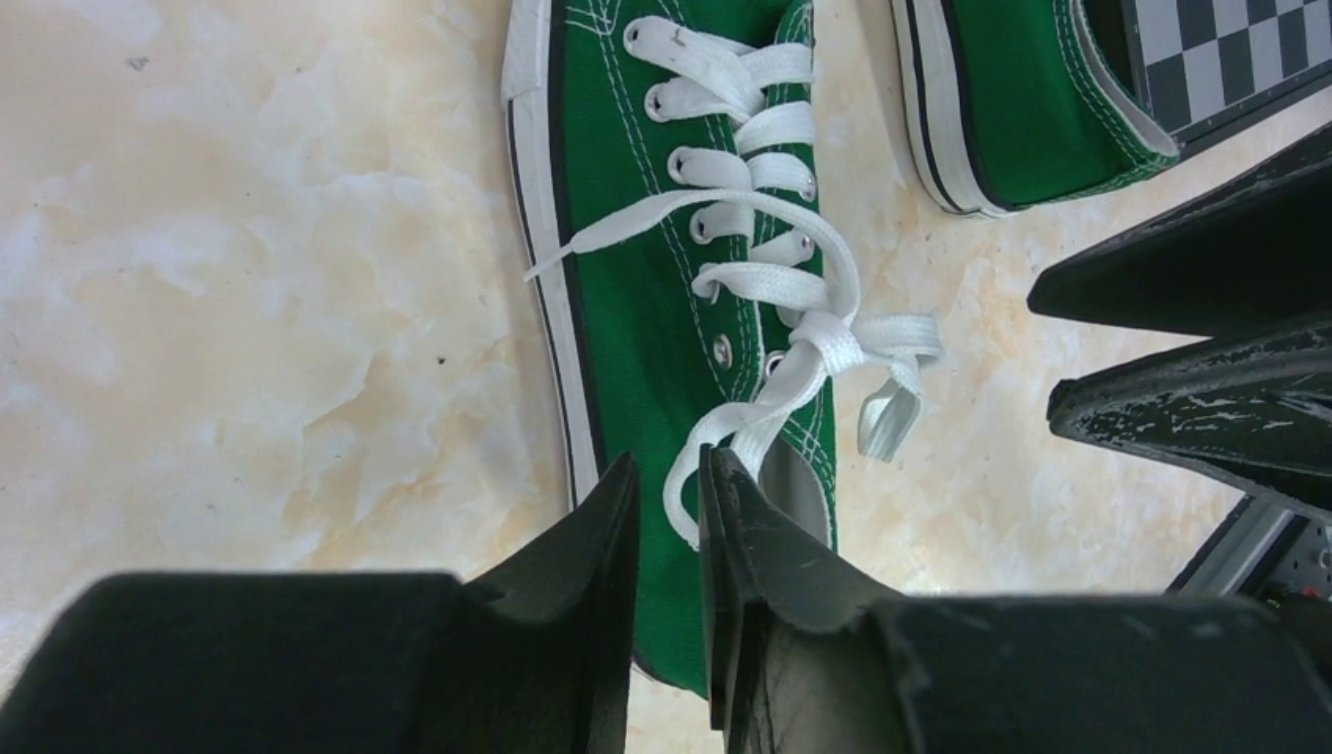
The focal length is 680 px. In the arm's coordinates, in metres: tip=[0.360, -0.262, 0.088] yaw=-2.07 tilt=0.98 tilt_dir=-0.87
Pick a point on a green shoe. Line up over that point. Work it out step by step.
Green shoe: pixel (1034, 134)
Where the gripper would land: (589, 446)
Error right in the picture ≈ 0.154 m
Error up in the picture ≈ 0.108 m
Picture right, in the arm's axes = (cos(yaw), sin(yaw)) = (cos(-2.07), sin(-2.07)) = (-0.479, -0.878)
Picture up, in the arm's axes = (-sin(yaw), cos(yaw)) = (0.878, -0.479)
Move = error right × picture right + error up × picture up = 0.154 × (-0.479, -0.878) + 0.108 × (0.878, -0.479) = (0.021, -0.187) m
Goal = tip + move = (0.360, -0.262) + (0.021, -0.187) = (0.381, -0.449) m
Length of the move = √(0.021² + (-0.187)²) = 0.188 m
Lined up before moving (within 0.02 m)? 0.188 ≥ 0.02, so no
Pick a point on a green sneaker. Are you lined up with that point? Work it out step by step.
Green sneaker: pixel (706, 329)
Where the gripper would land: (589, 446)
Error right in the picture ≈ 0.016 m
Error up in the picture ≈ 0.031 m
Picture right, in the arm's axes = (cos(yaw), sin(yaw)) = (cos(-2.07), sin(-2.07)) = (-0.479, -0.878)
Picture up, in the arm's axes = (-sin(yaw), cos(yaw)) = (0.878, -0.479)
Move = error right × picture right + error up × picture up = 0.016 × (-0.479, -0.878) + 0.031 × (0.878, -0.479) = (0.020, -0.029) m
Goal = tip + move = (0.360, -0.262) + (0.020, -0.029) = (0.380, -0.291) m
Length of the move = √(0.020² + (-0.029)²) = 0.035 m
Lined up (within 0.02 m)? 0.035 ≥ 0.02, so no
